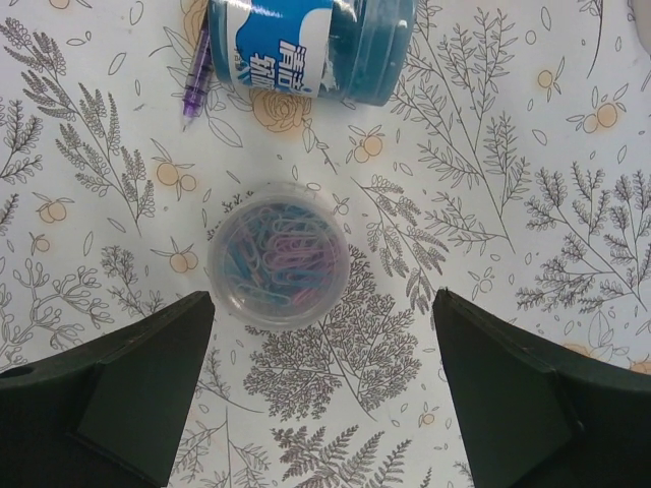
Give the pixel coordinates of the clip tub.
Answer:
(278, 266)

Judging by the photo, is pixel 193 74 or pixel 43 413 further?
pixel 193 74

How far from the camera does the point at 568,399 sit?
0.219 feet

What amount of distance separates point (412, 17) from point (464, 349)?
112 mm

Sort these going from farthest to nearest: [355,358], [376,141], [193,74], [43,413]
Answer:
[355,358] > [376,141] > [193,74] > [43,413]

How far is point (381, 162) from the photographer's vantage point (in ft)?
0.694

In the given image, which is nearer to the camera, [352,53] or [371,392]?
[352,53]

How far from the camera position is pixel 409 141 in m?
0.210

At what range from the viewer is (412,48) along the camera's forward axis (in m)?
0.199

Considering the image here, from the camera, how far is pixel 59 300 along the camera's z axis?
0.215 m

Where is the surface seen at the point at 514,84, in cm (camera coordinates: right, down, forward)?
(9.9, -8.6, 20.7)

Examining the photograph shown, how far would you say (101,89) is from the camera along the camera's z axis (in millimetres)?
191

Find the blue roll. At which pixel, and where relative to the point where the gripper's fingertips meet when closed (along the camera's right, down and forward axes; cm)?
(304, 45), offset (-0.6, -9.1, -0.9)

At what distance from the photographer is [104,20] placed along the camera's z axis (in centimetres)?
18.4

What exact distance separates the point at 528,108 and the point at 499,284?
0.099 m

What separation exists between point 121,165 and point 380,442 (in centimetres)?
22.5

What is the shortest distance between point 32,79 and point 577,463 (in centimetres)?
24.7

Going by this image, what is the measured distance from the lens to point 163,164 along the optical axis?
0.202 meters

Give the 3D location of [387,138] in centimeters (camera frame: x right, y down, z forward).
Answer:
(3.2, -5.7, 20.9)
